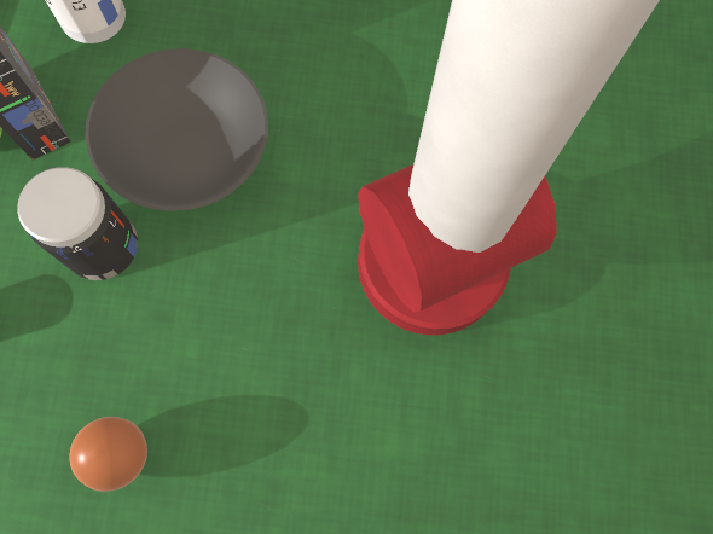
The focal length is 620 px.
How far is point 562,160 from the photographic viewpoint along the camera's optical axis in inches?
24.76

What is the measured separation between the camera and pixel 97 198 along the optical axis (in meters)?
0.485

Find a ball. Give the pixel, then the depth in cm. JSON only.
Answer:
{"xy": [108, 453], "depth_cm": 46.7}

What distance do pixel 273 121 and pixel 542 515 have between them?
0.442 metres

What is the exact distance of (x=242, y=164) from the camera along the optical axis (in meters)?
0.591

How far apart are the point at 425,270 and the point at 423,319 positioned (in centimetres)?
11.4

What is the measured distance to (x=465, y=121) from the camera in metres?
0.307

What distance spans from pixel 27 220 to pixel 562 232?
1.534 ft

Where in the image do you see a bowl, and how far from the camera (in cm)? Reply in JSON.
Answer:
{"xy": [177, 129], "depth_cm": 61.3}

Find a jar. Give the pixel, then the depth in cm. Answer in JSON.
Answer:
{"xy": [77, 222], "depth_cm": 47.8}

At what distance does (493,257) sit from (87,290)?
362 mm

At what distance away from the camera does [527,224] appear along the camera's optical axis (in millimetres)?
445

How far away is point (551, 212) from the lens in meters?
0.449

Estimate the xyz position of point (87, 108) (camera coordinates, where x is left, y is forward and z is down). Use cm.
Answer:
(26.4, 62.0, -15.5)

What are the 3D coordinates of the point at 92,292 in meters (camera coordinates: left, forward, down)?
(0.240, 0.564, 0.024)

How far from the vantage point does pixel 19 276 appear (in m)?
0.565

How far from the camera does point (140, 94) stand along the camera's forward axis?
0.601m
